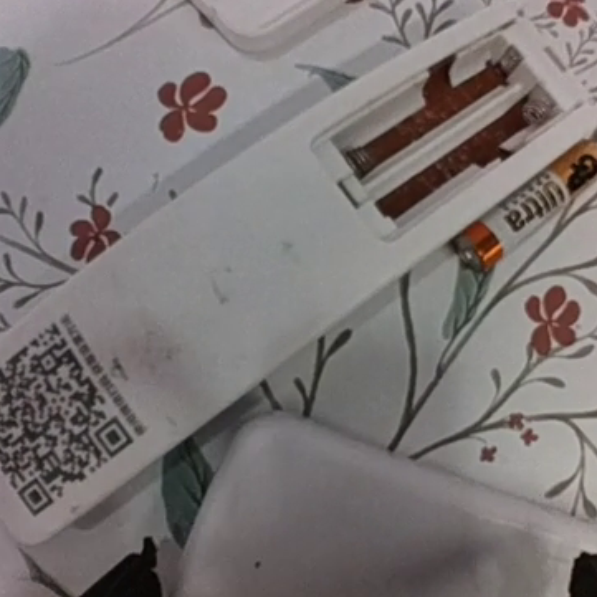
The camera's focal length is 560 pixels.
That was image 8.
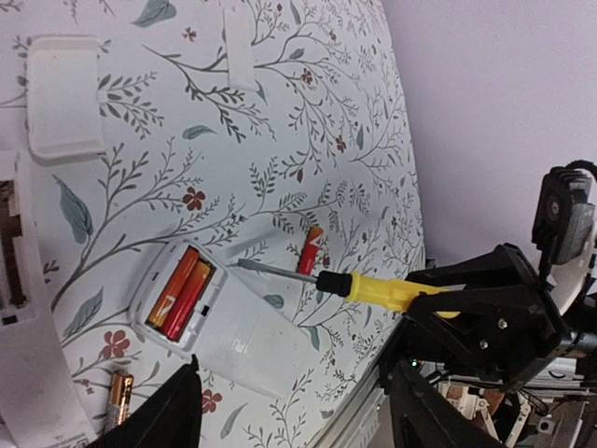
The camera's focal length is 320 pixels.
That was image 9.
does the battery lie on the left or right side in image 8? right
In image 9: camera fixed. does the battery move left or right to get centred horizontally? right
